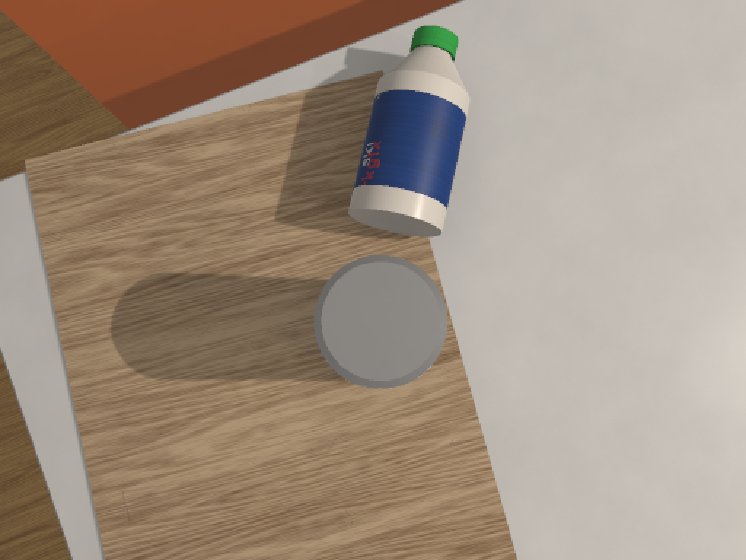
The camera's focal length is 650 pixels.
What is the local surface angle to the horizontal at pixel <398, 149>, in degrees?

14°

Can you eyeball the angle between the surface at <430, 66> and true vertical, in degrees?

56°

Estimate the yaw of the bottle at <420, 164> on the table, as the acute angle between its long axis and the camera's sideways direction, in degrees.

77°

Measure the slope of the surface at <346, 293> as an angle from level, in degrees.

0°

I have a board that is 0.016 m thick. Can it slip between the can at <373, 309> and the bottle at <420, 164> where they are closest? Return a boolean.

true

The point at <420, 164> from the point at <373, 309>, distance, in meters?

0.114 m

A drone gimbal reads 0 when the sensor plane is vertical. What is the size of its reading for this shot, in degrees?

83°

